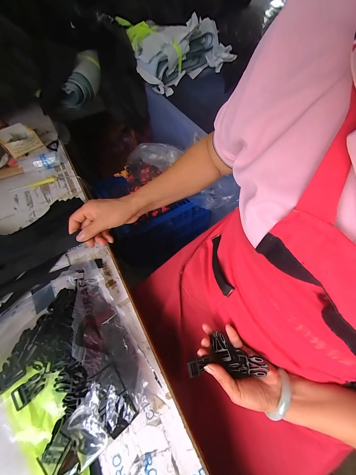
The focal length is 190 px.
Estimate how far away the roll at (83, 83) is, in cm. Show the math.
Edges: (95, 51), (68, 108)
True span ~ 25.3 cm
Span in pixels = sqrt((95 - 68)**2 + (108 - 51)**2) = 63 px
Depth = focal length * true span / span in pixels = 190 * 25.3 / 63 = 76.3 cm
